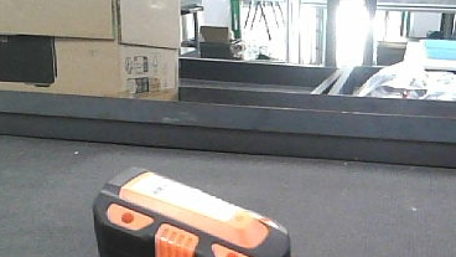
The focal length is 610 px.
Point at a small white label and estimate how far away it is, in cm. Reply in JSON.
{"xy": [159, 188], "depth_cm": 34.1}
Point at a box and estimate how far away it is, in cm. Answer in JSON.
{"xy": [53, 21], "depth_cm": 98.4}
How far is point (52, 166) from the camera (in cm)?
90.5
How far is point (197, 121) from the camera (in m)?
0.982
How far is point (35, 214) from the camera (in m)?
0.751
